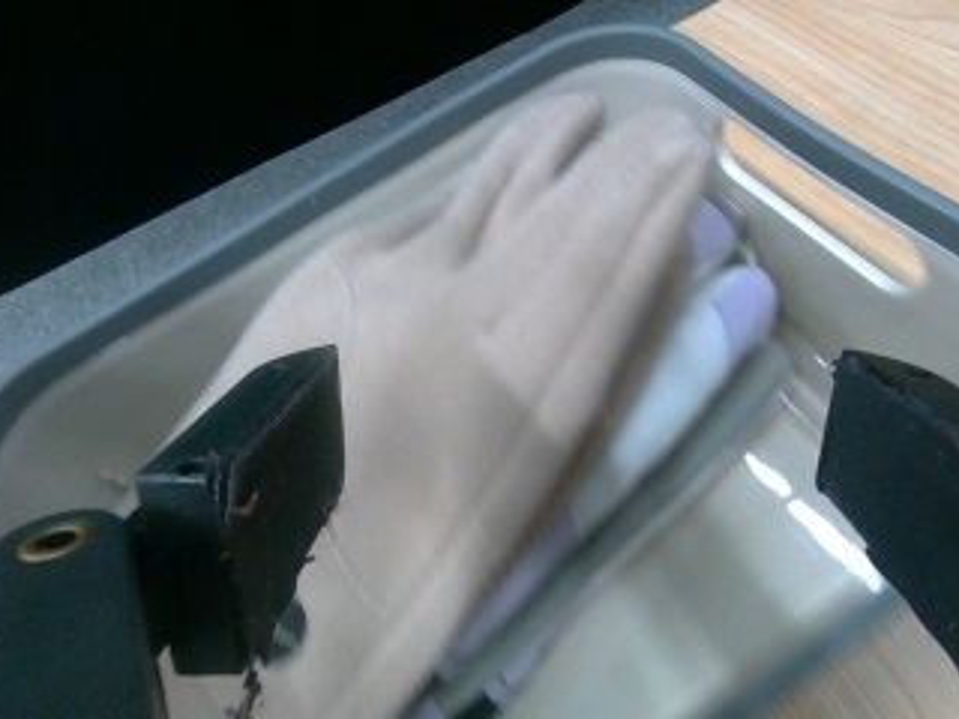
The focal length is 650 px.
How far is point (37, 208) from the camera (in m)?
1.18
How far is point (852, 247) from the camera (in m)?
0.20
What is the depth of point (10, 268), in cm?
123.9
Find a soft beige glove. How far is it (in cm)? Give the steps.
Position in the image: (480, 304)
Opposite edges: (283, 287), (562, 473)
Size in the image = sqrt((562 - 283)^2 + (473 - 287)^2) = 335 px
True size ≈ 8.5 cm
Depth = focal length * true size / size in the image = 650 * 8.5 / 335 = 16.5 cm
